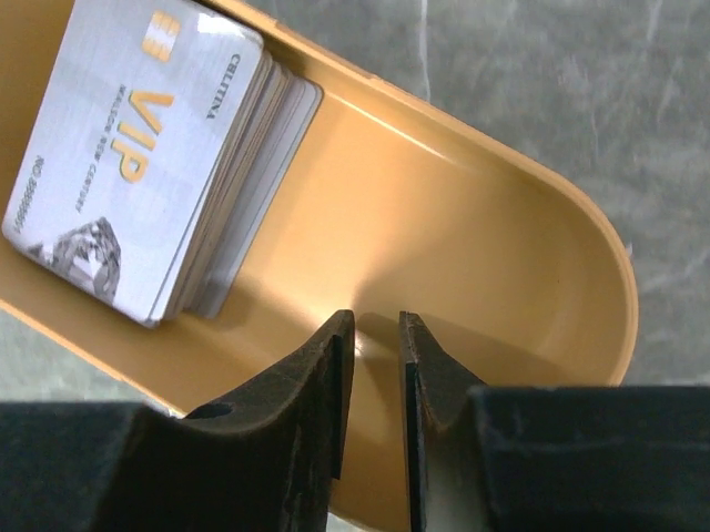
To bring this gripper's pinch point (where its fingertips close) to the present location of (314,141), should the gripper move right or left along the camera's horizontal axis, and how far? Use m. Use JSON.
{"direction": "left", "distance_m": 0.020}

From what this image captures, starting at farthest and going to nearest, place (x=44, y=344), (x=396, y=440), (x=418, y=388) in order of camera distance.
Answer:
(x=44, y=344) > (x=396, y=440) > (x=418, y=388)

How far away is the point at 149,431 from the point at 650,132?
0.15 meters

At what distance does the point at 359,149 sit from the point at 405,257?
0.125 ft

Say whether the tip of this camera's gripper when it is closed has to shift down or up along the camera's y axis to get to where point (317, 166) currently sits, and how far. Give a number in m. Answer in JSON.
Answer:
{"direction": "up", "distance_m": 0.050}

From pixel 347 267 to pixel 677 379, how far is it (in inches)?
4.33

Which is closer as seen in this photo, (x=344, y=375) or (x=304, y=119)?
(x=344, y=375)

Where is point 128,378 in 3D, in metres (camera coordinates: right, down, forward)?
(-0.064, 0.032, 0.142)

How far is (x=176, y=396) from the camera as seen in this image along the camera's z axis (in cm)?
14.3

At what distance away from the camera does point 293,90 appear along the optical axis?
0.15m

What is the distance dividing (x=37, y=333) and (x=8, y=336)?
0.01m

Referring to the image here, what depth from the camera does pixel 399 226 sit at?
157 millimetres

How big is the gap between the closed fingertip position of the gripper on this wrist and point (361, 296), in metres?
0.02

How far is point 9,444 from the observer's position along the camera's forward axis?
34 millimetres

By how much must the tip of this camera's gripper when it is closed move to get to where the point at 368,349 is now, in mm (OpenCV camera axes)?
(-2, 11, 16)

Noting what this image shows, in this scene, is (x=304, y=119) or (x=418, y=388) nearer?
(x=418, y=388)

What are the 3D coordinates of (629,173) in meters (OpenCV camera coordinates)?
(0.081, -0.027, 0.134)

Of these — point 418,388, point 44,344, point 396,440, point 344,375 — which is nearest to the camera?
point 418,388

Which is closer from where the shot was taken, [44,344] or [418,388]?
[418,388]

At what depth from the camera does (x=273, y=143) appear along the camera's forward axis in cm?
15.5

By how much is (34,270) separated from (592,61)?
181mm

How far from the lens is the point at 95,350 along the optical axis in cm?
14.5

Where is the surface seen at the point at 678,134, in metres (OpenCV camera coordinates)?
(0.092, -0.038, 0.129)

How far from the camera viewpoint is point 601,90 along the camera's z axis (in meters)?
0.13

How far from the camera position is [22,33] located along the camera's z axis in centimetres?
14.1

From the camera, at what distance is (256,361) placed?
0.17 metres

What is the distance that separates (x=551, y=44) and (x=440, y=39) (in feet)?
0.11
